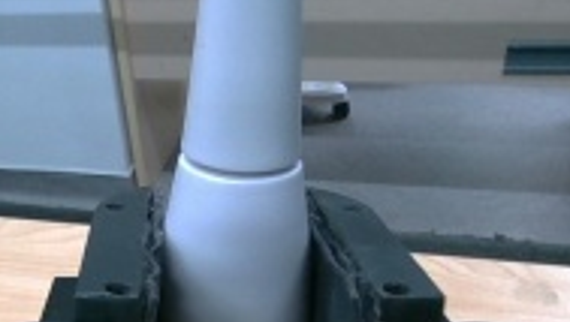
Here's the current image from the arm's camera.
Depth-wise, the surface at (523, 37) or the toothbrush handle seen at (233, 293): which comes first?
toothbrush handle seen at (233, 293)

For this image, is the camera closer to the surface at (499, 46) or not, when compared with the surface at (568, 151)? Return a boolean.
True

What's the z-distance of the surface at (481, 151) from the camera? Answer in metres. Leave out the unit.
1.71

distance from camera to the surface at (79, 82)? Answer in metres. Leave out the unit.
1.42

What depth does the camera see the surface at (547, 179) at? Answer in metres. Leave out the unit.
1.60

